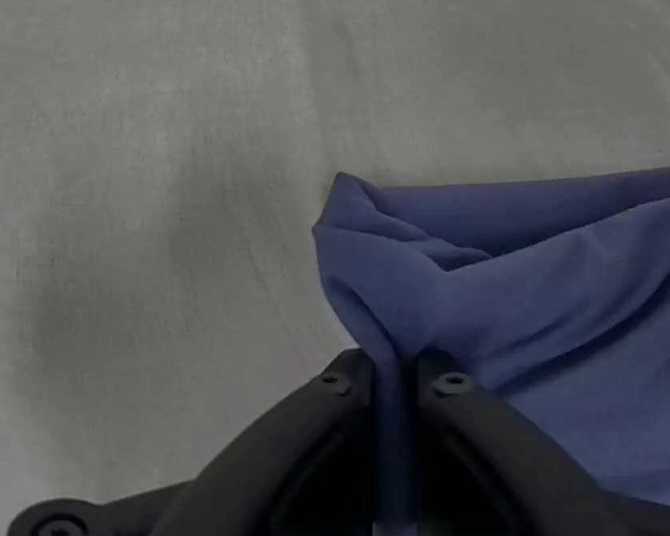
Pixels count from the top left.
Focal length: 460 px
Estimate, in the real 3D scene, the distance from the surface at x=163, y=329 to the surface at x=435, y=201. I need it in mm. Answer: 100 mm
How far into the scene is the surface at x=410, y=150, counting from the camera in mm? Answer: 168 mm
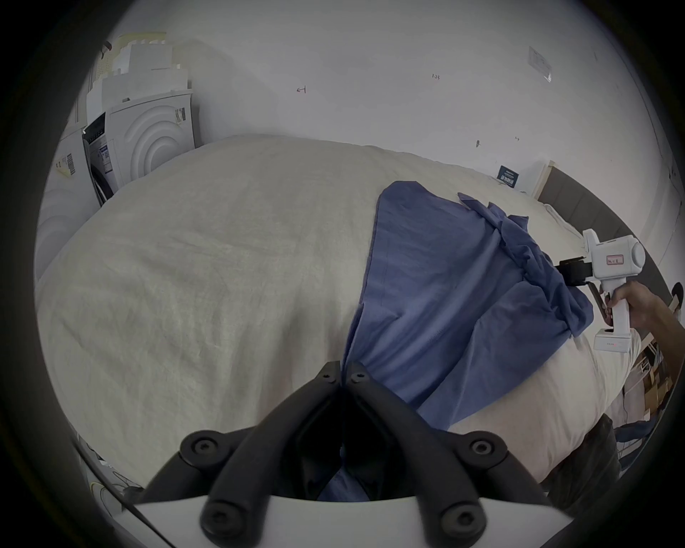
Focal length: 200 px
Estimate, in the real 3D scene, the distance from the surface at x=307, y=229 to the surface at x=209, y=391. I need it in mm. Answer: 222 mm
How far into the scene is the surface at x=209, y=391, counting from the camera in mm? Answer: 121 mm
